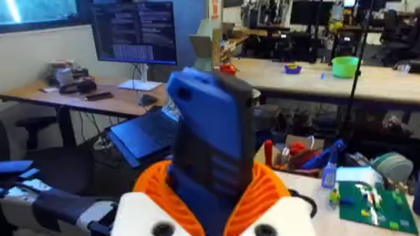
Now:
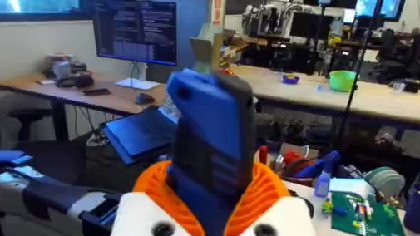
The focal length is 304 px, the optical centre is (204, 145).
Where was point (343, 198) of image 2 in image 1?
[350, 187]
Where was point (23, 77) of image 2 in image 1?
[27, 86]
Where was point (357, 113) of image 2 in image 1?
[362, 99]
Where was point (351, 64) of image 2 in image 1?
[353, 49]
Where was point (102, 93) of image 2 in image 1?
[105, 97]
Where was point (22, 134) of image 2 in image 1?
[30, 143]
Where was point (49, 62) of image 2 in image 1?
[51, 70]
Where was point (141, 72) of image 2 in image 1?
[143, 73]
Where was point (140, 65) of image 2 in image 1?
[140, 66]
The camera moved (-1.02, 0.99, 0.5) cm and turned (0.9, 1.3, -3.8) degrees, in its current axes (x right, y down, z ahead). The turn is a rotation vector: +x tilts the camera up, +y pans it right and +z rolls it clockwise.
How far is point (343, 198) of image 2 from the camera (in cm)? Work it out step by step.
Match in image 1: (350, 187)
Lens distortion: small
With the camera's turn undone = (350, 187) rotated by (-0.9, -1.3, 3.8) degrees = (339, 201)
Parallax in x = 339 - 343 = -4 px, too small to triangulate
Estimated depth ≈ 86.2 cm
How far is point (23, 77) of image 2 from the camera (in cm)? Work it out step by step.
Match in image 1: (27, 86)
Lens distortion: small
With the camera's turn undone = (27, 86) rotated by (-0.9, -1.3, 3.8) degrees = (22, 78)
Parallax in x = 22 - 23 = -1 px, too small to triangulate
Estimated depth ≈ 230.4 cm
